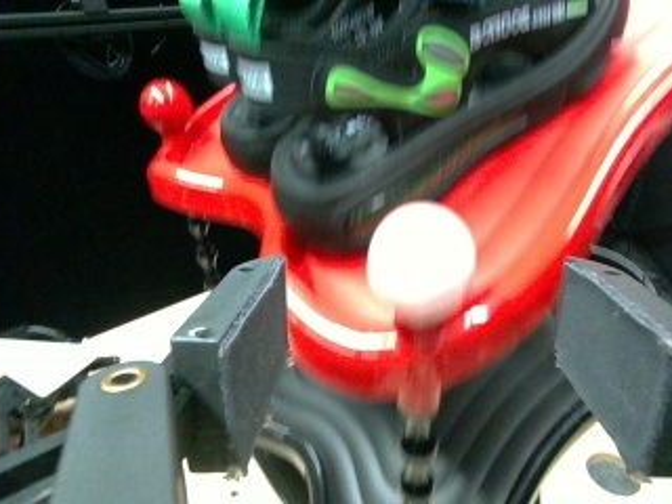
What distance separates the spot at (x=486, y=286) from the sandals at (x=395, y=95)? [inches] No need to be exact. Answer: That's roughly 3in.
Depth comparison between the pink knob at (x=421, y=257) and the spot at (x=301, y=282): which is farther? Answer: The spot at (x=301, y=282), it's more distant.
Estimate the camera's range to the sandals at (x=395, y=95). [inches] No need to be exact. Answer: Roughly 7in from the viewpoint.
What's the range from the camera to the spot at (x=173, y=269)? [inches] No need to be exact. Answer: About 53in.
How far back from the lens is the spot at (x=19, y=116)? [inches] No need to be exact. Answer: Roughly 40in from the viewpoint.
Nearer to camera: the spot at (x=3, y=450), or the spot at (x=523, y=152)? Answer: The spot at (x=523, y=152).
depth from camera for the spot at (x=486, y=286)
[inches] No need to be exact. Answer: The camera is 6in from the spot at (x=486, y=286).
